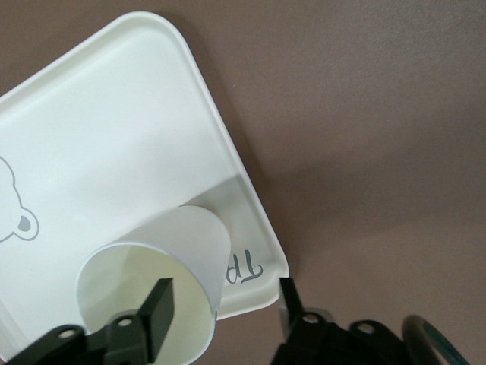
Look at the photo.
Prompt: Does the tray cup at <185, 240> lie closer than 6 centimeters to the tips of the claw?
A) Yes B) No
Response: A

